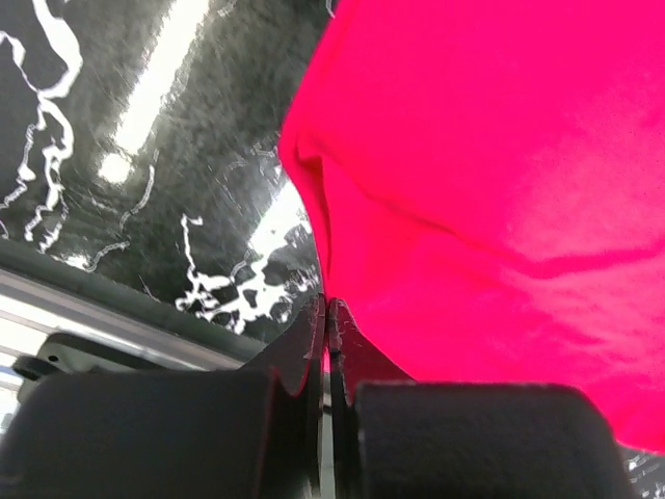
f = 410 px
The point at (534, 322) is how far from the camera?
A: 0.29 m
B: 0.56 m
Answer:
A
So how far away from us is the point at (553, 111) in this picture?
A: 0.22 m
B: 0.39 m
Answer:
A
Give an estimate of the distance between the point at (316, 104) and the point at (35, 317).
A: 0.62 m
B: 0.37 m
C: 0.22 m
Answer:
C
